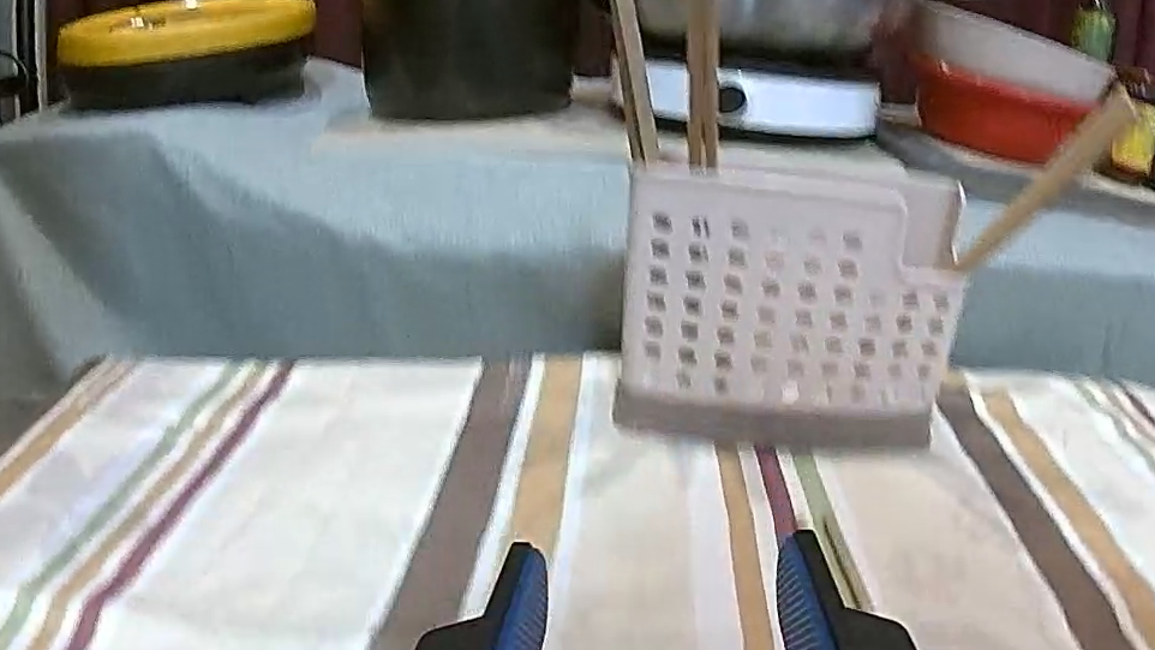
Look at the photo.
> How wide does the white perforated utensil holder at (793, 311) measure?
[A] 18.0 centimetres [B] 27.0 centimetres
[A]
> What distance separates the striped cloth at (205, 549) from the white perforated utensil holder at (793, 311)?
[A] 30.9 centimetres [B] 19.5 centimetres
[A]
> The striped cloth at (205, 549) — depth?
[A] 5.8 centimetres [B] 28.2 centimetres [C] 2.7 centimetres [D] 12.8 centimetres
[B]
